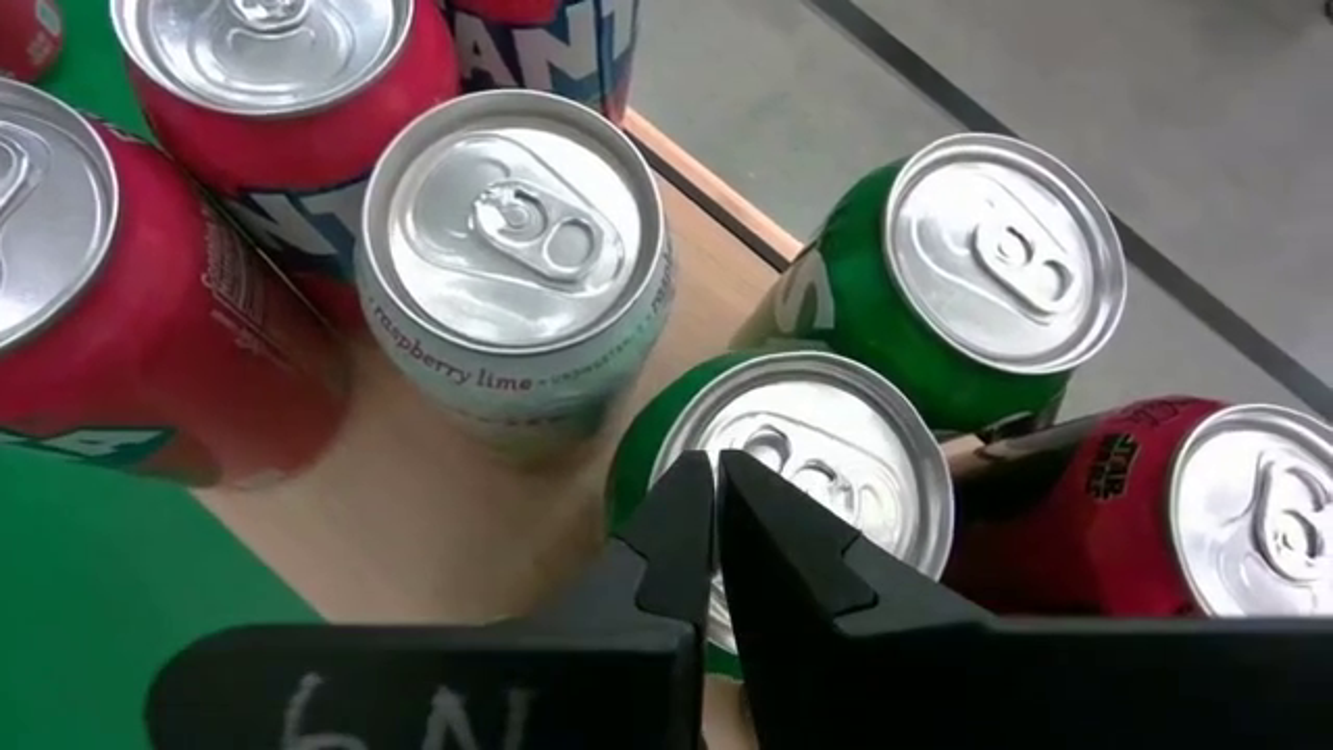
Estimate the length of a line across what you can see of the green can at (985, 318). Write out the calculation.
Real size: about 5.9 cm
Edge pixels: (835, 209), (1067, 378)
Size in the image = sqrt((1067 - 835)^2 + (378 - 209)^2) = 287 px
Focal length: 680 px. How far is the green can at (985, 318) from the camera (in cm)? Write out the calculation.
Depth = focal length * real size / size in the image = 680 * 5.9 / 287 = 14.0 cm
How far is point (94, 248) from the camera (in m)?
0.11
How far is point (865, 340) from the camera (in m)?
0.14
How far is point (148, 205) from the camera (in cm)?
11.9
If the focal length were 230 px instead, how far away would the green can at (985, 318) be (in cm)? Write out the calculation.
Depth = focal length * real size / size in the image = 230 * 5.9 / 287 = 4.7 cm
